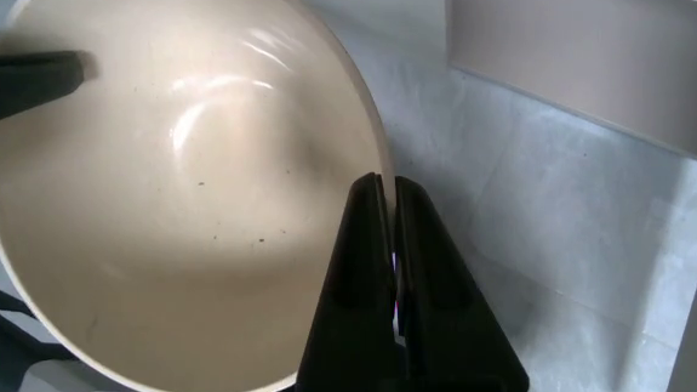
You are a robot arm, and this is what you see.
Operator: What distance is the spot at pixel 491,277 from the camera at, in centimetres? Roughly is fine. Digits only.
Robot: 64
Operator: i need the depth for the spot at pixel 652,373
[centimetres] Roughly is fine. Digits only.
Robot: 58
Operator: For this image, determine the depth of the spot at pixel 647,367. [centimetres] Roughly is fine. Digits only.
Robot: 58
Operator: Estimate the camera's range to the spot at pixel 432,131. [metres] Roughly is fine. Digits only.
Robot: 0.65
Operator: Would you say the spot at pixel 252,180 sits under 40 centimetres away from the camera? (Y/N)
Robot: Y
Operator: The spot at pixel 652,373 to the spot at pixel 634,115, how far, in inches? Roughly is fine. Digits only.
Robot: 15
